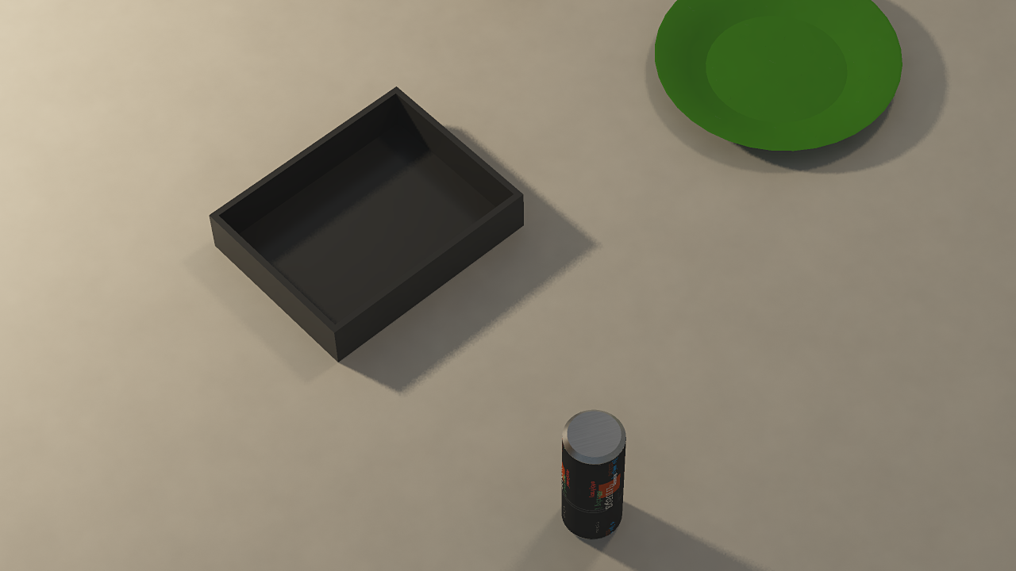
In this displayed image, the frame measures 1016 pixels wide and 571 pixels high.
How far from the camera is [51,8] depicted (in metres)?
2.38

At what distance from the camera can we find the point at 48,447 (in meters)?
2.07

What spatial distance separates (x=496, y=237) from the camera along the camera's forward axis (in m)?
2.18

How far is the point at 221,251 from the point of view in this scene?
219.2cm

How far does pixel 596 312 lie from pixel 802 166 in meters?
0.27

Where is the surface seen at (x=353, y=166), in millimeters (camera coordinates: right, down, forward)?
(-150, -116, 2248)

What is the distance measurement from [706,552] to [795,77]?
1.800ft

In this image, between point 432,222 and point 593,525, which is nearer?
point 593,525

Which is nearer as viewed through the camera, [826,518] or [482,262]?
[826,518]

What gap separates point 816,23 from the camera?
2.35 m

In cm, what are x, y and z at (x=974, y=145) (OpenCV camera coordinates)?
(45.5, -13.7, 225.5)

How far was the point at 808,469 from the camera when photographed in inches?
80.44

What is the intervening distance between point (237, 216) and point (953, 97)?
717mm

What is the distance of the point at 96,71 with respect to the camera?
7.636ft

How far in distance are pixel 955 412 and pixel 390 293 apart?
0.52m

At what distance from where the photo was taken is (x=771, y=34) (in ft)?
7.67

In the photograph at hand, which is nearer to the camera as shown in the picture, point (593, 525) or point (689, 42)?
point (593, 525)
